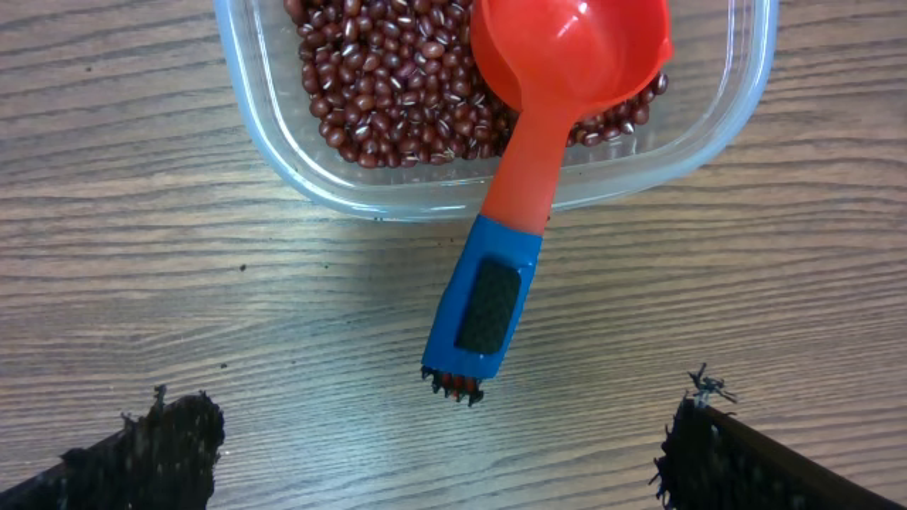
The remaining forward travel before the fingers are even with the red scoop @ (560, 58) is 8.1 cm.
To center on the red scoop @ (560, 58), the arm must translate right.
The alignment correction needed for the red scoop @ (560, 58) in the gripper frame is 3.3 cm to the right and 6.7 cm up.
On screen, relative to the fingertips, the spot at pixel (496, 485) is lower.
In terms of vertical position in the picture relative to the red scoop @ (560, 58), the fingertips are further down.
